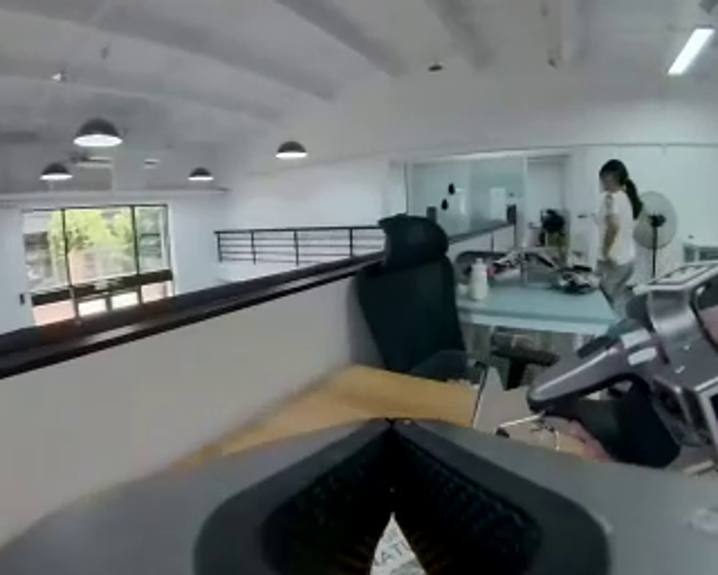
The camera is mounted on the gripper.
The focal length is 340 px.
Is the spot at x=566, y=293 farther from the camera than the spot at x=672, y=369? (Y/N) Y
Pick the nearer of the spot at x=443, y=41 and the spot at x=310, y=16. The spot at x=310, y=16
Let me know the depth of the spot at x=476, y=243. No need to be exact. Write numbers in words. Two hundred thirty-nine centimetres
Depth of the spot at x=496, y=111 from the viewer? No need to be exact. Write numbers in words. Four hundred sixty-five centimetres
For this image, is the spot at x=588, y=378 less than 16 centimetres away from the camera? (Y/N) N
